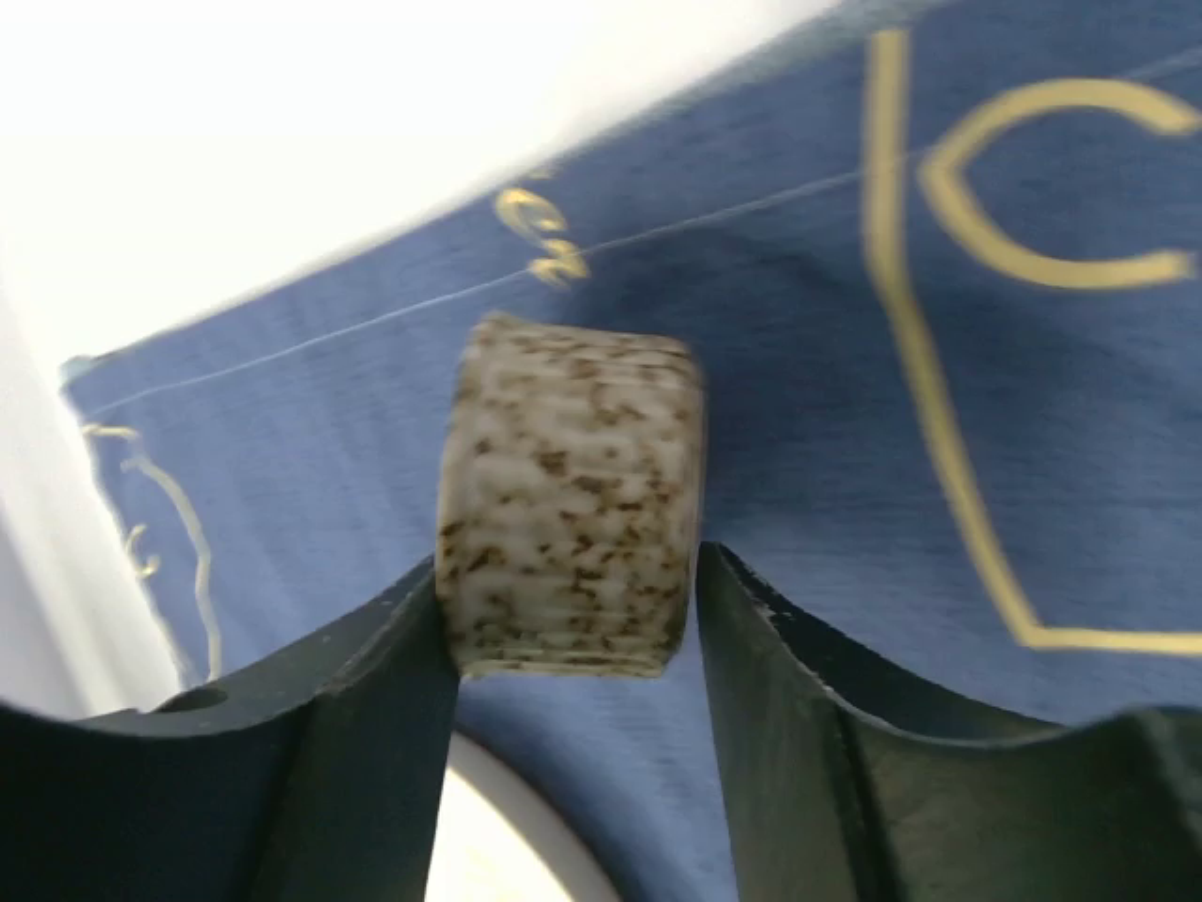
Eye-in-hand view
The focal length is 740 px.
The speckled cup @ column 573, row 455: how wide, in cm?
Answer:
about 4.5cm
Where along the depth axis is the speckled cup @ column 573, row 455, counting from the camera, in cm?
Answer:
about 12.4cm
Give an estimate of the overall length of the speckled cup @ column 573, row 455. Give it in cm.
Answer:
about 6.3cm
